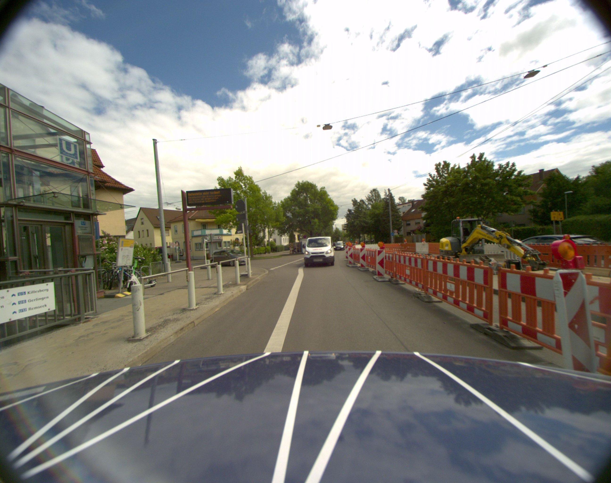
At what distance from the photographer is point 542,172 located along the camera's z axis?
105 feet

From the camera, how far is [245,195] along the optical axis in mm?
27916

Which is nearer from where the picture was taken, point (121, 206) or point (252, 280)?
point (252, 280)

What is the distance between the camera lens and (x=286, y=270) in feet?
44.2

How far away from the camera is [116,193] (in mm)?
18487

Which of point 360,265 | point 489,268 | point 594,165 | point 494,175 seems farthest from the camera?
point 594,165

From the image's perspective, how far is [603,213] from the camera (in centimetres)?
1447

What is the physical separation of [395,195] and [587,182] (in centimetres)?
2974

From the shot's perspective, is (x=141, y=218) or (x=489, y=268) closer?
(x=489, y=268)

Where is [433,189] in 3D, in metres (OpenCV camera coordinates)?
(16.18, -6.96, 27.42)

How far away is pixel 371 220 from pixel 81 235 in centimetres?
5669

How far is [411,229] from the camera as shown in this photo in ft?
168

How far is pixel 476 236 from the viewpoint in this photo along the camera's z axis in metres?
9.48

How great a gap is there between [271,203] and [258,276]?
20.2 m

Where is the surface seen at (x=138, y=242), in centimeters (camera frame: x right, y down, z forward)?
(-3688, -29, 4707)

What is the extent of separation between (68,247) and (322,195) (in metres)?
28.7

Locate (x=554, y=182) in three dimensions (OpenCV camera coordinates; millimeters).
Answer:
(32200, -7939, 27854)

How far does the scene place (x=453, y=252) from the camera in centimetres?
1100

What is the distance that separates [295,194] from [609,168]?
44880 millimetres

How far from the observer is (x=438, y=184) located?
2994 cm

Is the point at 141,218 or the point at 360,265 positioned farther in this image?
the point at 141,218

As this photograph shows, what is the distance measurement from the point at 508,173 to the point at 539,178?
1890 cm

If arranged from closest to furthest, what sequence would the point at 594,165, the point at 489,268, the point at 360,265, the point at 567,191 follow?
the point at 489,268 → the point at 360,265 → the point at 567,191 → the point at 594,165
